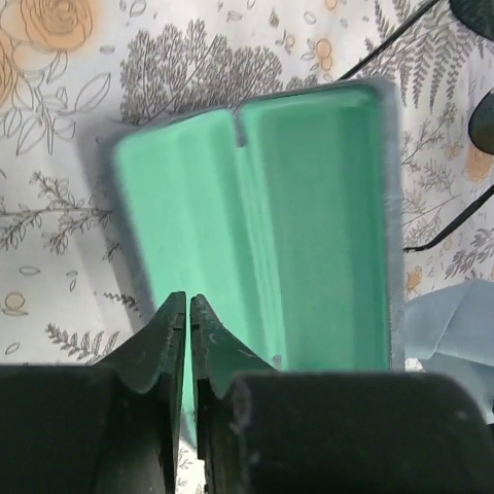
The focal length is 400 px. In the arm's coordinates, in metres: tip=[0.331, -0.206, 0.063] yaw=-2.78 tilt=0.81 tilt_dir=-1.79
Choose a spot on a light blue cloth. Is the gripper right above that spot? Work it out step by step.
Light blue cloth: at (461, 328)
Going straight down, the gripper lands at: (134, 271)
Offset right in the picture ~ 0.192 m
Offset up in the picture ~ -0.047 m
Picture right, in the arm's axes = (cos(yaw), sin(yaw)) = (cos(-2.78), sin(-2.78)) = (-0.935, -0.354)
Picture up, in the arm's axes = (-sin(yaw), cos(yaw)) = (0.354, -0.935)
Move = offset right * picture right + offset up * picture up = 0.192 * (-0.935, -0.354) + (-0.047) * (0.354, -0.935) = (-0.196, -0.024) m
Goal = tip + move = (0.331, -0.206) + (-0.196, -0.024) = (0.135, -0.230) m
Length of the move = sqrt((-0.196)**2 + (-0.024)**2) = 0.197 m
Lined up (within 0.02 m)? 0.197 >= 0.02, so no
